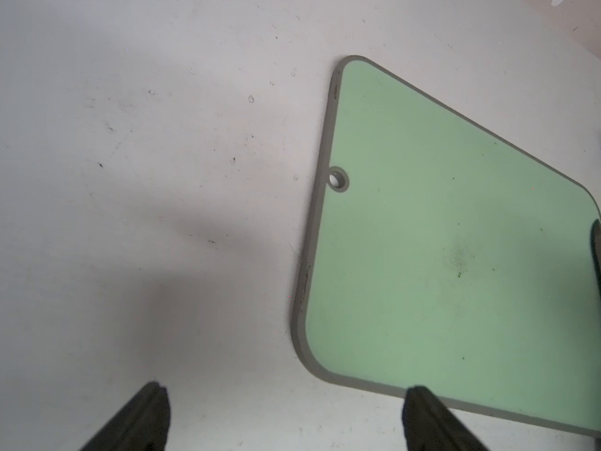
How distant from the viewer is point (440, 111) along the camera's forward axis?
0.914 ft

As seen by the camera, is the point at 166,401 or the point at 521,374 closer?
the point at 166,401

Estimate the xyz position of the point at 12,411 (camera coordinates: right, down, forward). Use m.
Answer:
(-0.115, 0.070, 0.118)

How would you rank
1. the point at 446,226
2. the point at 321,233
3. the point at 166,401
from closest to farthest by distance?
the point at 166,401
the point at 321,233
the point at 446,226

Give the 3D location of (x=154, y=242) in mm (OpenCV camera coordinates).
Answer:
(-76, 8, 155)

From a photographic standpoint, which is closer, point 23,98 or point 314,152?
point 23,98

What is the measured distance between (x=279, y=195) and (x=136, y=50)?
119 millimetres

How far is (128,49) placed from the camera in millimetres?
179

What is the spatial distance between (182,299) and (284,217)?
7.4 cm

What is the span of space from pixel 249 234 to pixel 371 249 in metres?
0.08

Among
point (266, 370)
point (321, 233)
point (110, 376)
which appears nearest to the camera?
point (110, 376)

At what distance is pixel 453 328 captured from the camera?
0.21m

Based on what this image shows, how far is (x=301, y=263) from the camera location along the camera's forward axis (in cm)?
18.6

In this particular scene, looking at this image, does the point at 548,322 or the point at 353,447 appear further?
the point at 548,322

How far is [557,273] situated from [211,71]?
0.33m

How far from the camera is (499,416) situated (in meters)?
0.21

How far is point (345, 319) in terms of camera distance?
18.3 centimetres

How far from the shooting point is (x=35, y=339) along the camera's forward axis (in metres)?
0.13

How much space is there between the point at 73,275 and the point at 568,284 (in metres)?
0.38

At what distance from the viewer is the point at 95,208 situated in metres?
0.15

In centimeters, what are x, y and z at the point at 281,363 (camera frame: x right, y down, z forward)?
(-1.0, 7.0, 16.5)

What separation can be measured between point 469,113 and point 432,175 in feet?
0.36

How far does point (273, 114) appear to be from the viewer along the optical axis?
0.21m
